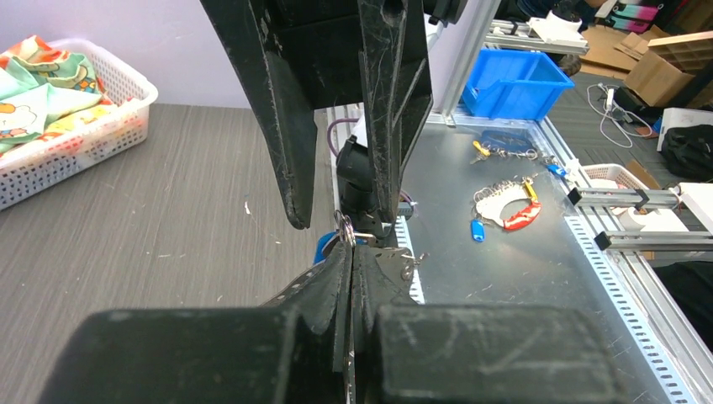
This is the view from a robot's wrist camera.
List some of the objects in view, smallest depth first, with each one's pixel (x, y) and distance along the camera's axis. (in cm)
- white plastic basket: [22, 175], 53.6 cm
- blue key tag: [477, 227], 66.8 cm
- blue plastic bin: [502, 83], 83.6 cm
- white plastic basket: [616, 172], 160.5 cm
- black bag: [687, 152], 229.8 cm
- cardboard box: [654, 79], 267.8 cm
- cardboard box: [635, 45], 370.6 cm

